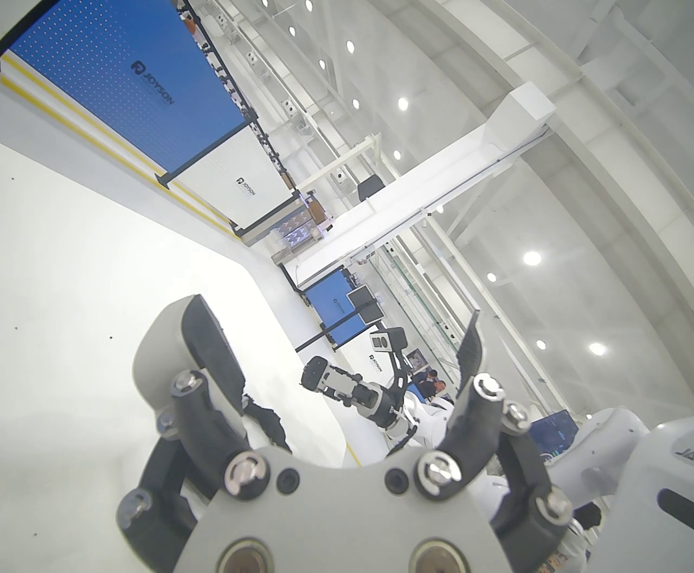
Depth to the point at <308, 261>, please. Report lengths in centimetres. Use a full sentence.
In this image, the depth of the point at <308, 261> is roughly 437.6 cm.
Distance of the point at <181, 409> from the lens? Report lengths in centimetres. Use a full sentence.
The distance between the lens and the point at <181, 409> is 7.1 cm.
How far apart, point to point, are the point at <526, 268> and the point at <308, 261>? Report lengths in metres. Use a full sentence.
The segment joining the point at <526, 268> and the point at <308, 261> has a length of 3.925 m.
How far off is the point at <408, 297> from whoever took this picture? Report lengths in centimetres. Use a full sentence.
From the viewpoint of this photo, the point at <408, 297> is 596.0 cm away.
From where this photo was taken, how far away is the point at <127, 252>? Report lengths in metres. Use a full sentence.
From the lens, the point at <127, 252> is about 0.343 m away.
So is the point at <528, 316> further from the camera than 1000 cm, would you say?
no
